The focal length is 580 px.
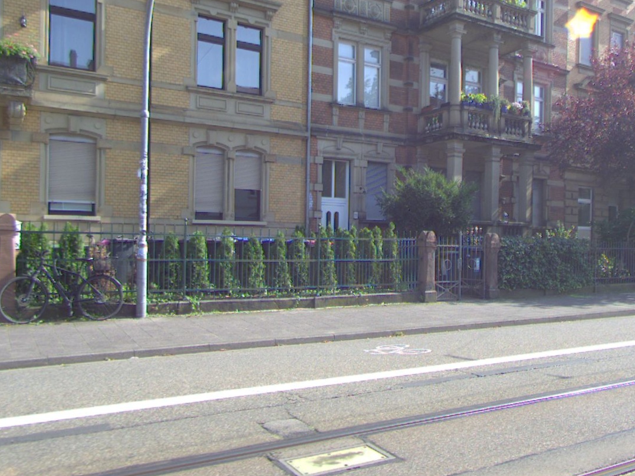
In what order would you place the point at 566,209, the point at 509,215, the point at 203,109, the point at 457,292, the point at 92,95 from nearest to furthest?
the point at 457,292, the point at 92,95, the point at 203,109, the point at 509,215, the point at 566,209

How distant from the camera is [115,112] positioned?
1562cm

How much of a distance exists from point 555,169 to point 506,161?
312 cm

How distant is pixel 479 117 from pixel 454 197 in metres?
4.54

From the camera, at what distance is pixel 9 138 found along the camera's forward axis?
47.6 feet

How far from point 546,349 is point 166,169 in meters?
11.6

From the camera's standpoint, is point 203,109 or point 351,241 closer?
point 351,241

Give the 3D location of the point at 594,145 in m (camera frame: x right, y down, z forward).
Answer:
(9.03, -2.92, 18.61)

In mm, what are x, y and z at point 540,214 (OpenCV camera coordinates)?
(9420, -944, 24081)

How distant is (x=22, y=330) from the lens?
8.43 m

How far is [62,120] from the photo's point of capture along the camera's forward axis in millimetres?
15033

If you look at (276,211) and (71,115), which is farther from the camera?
(276,211)

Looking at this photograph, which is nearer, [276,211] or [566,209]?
[276,211]

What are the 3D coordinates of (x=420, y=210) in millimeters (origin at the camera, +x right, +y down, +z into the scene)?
(2921, -755, 16392)

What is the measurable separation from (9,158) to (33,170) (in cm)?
58

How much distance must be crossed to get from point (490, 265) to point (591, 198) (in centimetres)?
1434

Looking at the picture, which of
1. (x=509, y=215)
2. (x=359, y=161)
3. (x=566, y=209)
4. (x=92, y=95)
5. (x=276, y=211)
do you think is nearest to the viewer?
(x=92, y=95)

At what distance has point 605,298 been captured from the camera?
1377 cm

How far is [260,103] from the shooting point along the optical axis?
17595 mm

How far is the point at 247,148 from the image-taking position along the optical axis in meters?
17.6

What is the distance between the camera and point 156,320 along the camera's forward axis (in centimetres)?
948

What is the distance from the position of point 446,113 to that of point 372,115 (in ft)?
8.21

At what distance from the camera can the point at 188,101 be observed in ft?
54.1
